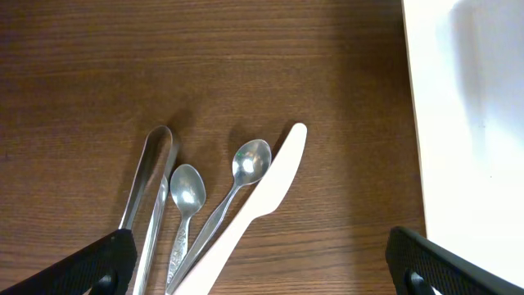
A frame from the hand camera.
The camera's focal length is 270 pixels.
**need to line the fingers up with the spoon near (186,185), which way, left or right?**
left

**Is the white knife within 3 cm of the gripper's line of approach? (Y/N)**
N

**Give the depth of the spoon near (186,185) relative to the camera. [cm] Leave out the unit.**
19

